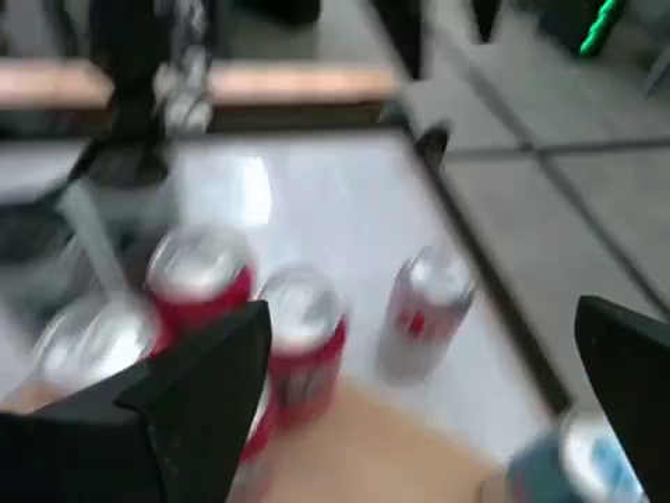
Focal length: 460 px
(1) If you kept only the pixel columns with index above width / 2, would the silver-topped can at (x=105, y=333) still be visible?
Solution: no
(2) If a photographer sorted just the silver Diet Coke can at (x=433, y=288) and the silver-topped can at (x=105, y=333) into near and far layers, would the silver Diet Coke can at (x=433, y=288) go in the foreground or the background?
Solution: the background
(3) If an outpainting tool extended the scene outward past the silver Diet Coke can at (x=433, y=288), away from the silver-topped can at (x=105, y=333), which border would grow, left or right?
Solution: right
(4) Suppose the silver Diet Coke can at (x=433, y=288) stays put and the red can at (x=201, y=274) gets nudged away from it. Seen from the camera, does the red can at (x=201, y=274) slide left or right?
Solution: left
